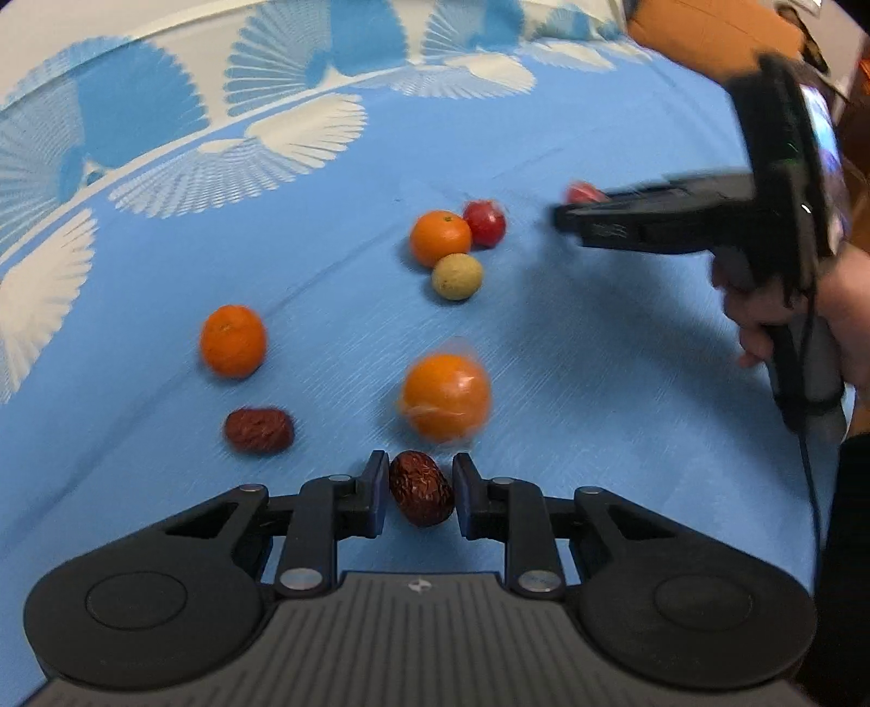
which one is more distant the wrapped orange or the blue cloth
The blue cloth.

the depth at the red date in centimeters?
12.9 cm.

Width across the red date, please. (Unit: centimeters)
1.9 cm.

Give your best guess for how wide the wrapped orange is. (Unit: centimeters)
3.6 cm.

